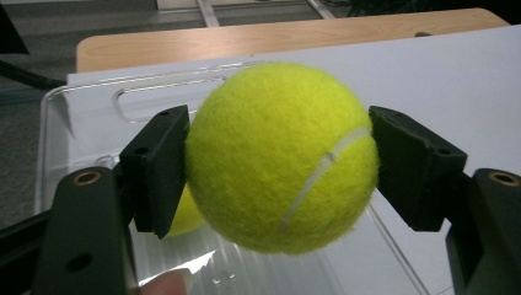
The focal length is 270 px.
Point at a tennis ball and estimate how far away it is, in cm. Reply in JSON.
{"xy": [280, 157], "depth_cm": 7.8}
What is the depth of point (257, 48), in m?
0.39
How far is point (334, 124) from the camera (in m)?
0.08
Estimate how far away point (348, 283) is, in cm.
19.2
